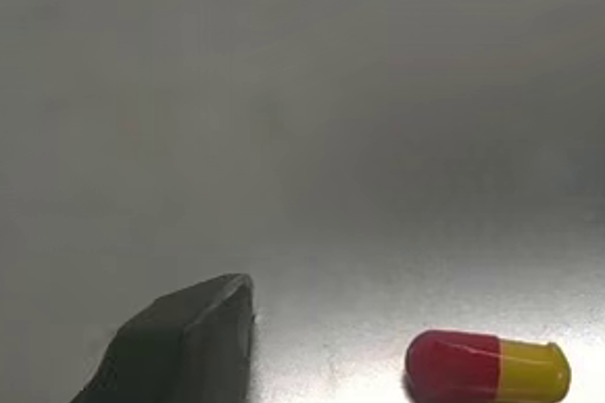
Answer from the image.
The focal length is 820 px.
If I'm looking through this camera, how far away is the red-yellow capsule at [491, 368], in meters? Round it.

Approx. 0.10 meters

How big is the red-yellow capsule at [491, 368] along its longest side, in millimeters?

Approx. 19 millimeters

